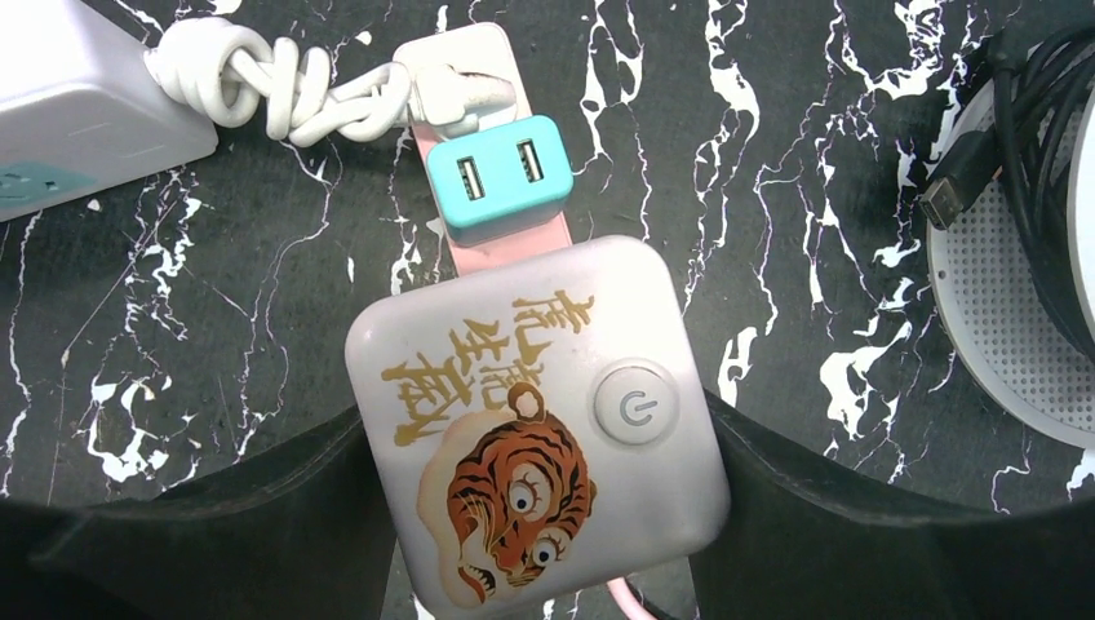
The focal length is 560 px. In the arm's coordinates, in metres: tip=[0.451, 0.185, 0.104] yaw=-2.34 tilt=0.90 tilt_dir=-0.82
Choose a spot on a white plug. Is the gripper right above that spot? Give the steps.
White plug: at (97, 129)
Going straight down, the gripper lands at: (541, 387)
Gap right in the picture ≈ -0.135 m
Gap up in the picture ≈ 0.078 m
Picture right, in the arm's axes = (cos(yaw), sin(yaw)) = (cos(-2.34), sin(-2.34)) = (-0.696, -0.718)
Picture up, in the arm's axes = (-sin(yaw), cos(yaw)) = (0.718, -0.696)
Move = gap right × picture right + gap up × picture up = -0.135 × (-0.696, -0.718) + 0.078 × (0.718, -0.696) = (0.150, 0.043) m
New position = tip + move = (0.451, 0.185) + (0.150, 0.043) = (0.601, 0.228) m
Distance to move = √(0.150² + 0.043²) = 0.156 m
Lined up (within 0.02 m)? 0.156 ≥ 0.02, so no
